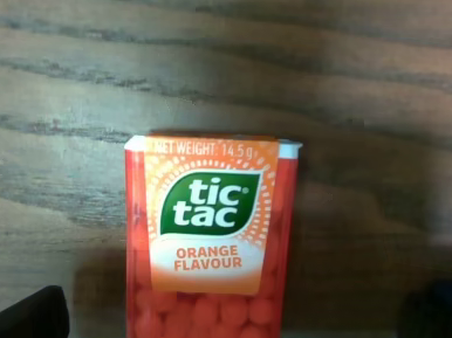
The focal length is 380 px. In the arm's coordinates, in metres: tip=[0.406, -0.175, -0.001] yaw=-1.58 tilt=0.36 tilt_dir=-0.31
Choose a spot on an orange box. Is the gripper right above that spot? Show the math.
Orange box: at (211, 184)
Going straight down, the gripper lands at: (225, 314)
Offset right in the image ≈ -0.003 m
Offset up in the image ≈ 0.035 m
Image right, in the arm's axes = (cos(yaw), sin(yaw)) = (cos(-1.58), sin(-1.58)) = (-0.009, -1.000)
Image up, in the arm's axes = (-sin(yaw), cos(yaw)) = (1.000, -0.009)
Move = offset right × image right + offset up × image up = -0.003 × (-0.009, -1.000) + 0.035 × (1.000, -0.009) = (0.035, 0.003) m
Goal = tip + move = (0.406, -0.175) + (0.035, 0.003) = (0.441, -0.172) m
Distance to move = √(0.035² + 0.003²) = 0.035 m
Lined up (within 0.02 m)? 0.035 ≥ 0.02, so no
